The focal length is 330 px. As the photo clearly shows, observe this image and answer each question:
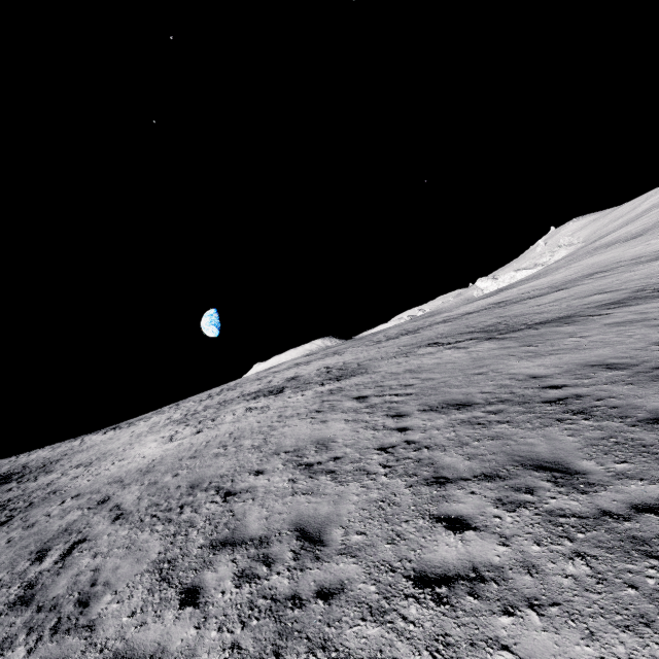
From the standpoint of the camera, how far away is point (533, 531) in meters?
4.20

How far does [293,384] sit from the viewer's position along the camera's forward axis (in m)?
25.6

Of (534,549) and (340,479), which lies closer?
(534,549)

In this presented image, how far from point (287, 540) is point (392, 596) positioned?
2315 mm

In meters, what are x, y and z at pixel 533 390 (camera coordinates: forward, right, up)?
(8.88, 5.51, -1.65)

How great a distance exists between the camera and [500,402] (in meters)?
8.76

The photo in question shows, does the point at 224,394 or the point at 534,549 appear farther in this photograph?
the point at 224,394

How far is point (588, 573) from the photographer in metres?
3.46

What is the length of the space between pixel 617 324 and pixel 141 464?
21996mm

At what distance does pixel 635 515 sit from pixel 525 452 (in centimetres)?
204

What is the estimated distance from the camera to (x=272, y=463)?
373 inches

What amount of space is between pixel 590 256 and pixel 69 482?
197ft

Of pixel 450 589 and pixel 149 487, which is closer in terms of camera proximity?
pixel 450 589

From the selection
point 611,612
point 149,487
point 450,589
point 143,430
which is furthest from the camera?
point 143,430

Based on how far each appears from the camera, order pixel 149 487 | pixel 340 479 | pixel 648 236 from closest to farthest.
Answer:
pixel 340 479 < pixel 149 487 < pixel 648 236

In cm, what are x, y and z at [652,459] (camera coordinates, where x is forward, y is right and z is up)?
(488, 478, -193)

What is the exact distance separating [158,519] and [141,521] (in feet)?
1.97

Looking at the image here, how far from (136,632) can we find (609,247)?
198ft

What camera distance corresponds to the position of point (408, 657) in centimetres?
319

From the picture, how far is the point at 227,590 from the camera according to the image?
4.88 metres

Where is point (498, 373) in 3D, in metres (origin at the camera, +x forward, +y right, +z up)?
(11.36, 5.84, -1.51)

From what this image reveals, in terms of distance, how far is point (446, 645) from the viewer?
3.19 m

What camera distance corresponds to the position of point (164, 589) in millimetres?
5379
